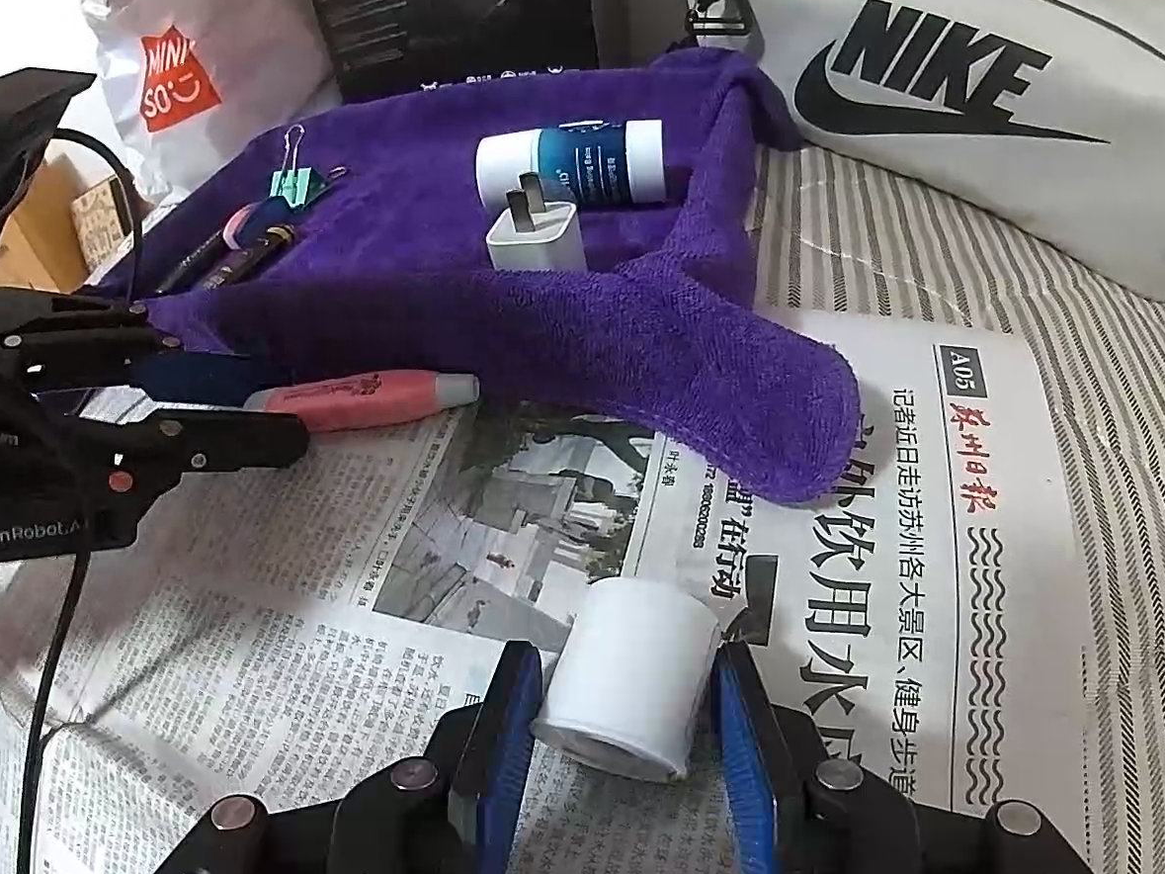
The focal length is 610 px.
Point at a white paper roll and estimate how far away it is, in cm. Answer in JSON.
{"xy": [632, 668], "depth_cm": 10.2}
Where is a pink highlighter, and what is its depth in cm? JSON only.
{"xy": [364, 400], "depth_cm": 17.2}
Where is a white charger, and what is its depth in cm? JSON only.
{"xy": [534, 235], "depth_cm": 17.4}
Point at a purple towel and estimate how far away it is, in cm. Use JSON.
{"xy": [654, 338], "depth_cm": 14.5}
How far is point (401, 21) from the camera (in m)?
0.302
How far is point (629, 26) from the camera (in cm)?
36.2
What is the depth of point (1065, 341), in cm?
17.4
